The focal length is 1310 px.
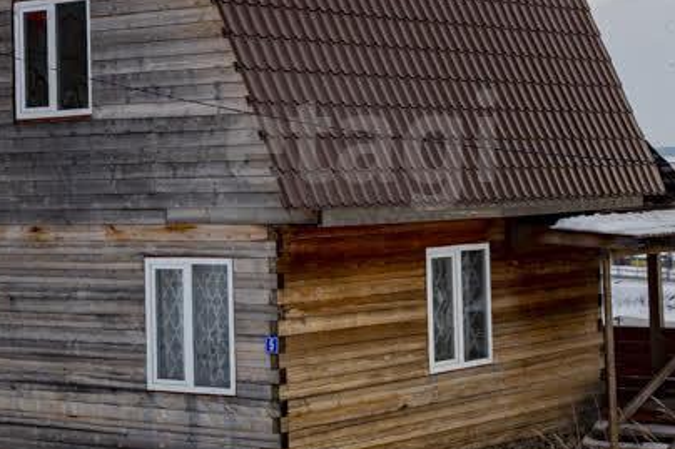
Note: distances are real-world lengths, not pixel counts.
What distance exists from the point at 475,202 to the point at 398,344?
1.56 m

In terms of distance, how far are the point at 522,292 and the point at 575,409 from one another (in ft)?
5.68

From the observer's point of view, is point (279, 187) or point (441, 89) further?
point (441, 89)

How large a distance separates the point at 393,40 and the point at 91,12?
297 centimetres

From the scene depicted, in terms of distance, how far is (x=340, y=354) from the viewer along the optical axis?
12.1m

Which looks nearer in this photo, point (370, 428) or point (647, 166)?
point (370, 428)

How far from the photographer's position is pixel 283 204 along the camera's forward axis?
36.4ft

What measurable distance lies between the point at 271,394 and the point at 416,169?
2.50 metres

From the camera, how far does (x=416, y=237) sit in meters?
13.0

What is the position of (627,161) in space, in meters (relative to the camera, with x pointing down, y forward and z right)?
(-0.74, 15.24, 3.38)

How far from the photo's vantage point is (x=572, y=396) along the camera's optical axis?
15.2 meters

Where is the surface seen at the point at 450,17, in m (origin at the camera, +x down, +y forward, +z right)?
(-2.22, 13.93, 1.21)

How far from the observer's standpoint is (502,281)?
46.4 ft

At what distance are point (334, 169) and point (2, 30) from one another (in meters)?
4.11

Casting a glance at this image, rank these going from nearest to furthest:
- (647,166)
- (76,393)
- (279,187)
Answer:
1. (279,187)
2. (76,393)
3. (647,166)

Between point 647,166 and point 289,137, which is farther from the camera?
point 647,166

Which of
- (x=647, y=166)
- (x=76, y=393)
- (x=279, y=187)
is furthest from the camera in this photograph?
(x=647, y=166)

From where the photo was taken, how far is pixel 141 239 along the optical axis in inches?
493

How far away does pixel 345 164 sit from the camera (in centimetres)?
1164

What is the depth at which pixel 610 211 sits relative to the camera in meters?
14.8

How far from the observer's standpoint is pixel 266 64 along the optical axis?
38.0ft

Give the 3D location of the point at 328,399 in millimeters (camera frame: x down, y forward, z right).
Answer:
(1580, 11982, -81)

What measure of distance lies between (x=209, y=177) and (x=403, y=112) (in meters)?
2.03
